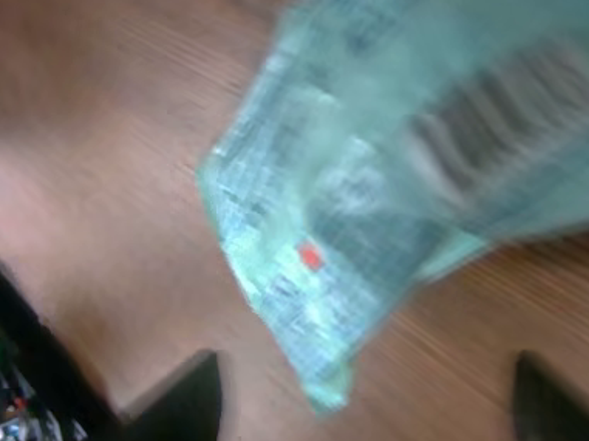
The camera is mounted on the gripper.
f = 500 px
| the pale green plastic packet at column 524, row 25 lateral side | Right |
